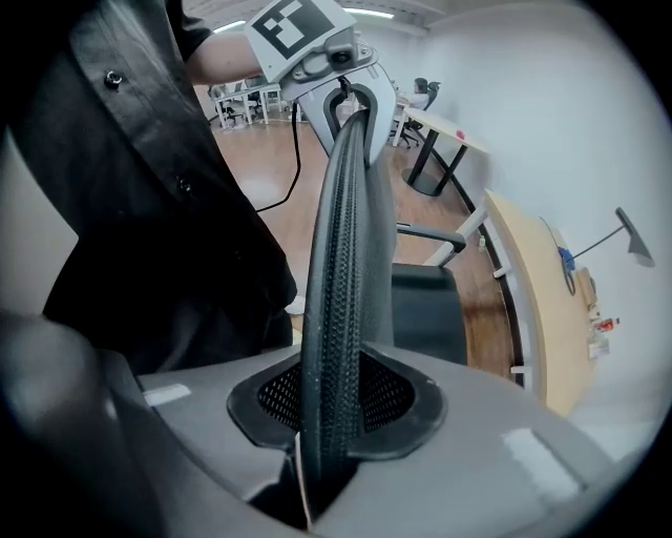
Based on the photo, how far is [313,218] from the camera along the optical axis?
4.404ft

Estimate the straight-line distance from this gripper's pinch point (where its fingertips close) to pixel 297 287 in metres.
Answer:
1.010

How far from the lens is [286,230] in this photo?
4.153ft

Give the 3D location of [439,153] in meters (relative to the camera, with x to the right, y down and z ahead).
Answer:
(1.708, -1.906, 2.120)

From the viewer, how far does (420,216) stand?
1482 mm

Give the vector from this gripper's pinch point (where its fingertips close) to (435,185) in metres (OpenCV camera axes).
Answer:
(1.239, -1.081, 1.633)

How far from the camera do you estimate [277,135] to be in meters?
2.181

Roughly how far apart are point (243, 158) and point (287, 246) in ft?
5.874

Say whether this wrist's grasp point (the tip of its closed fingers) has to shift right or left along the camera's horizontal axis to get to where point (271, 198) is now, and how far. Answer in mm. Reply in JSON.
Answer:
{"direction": "left", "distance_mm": 670}

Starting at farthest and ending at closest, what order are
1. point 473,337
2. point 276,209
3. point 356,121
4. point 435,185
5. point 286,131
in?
point 286,131 → point 435,185 → point 276,209 → point 473,337 → point 356,121

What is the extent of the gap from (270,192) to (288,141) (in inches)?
52.66

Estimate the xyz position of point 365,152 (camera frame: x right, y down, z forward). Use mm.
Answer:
(28, -121, 149)

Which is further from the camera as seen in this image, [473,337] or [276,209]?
[276,209]

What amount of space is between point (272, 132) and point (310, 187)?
195.2 centimetres

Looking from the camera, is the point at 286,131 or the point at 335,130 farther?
the point at 286,131

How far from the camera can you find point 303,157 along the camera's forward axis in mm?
1818

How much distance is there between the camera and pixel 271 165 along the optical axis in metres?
1.700

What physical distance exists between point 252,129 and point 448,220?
12.317 feet

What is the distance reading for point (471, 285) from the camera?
1.186m

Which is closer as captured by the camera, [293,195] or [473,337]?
[473,337]

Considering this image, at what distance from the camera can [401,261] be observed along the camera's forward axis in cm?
125.0

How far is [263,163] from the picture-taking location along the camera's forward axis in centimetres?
172.4

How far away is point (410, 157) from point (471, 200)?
1.180 meters

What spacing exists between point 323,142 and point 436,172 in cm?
264.2

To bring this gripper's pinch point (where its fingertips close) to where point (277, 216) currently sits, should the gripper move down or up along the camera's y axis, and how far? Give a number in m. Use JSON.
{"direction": "up", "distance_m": 0.481}

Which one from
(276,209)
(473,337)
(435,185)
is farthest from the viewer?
(435,185)

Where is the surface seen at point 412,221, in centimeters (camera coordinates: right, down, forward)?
(70.8, -43.0, 144.3)
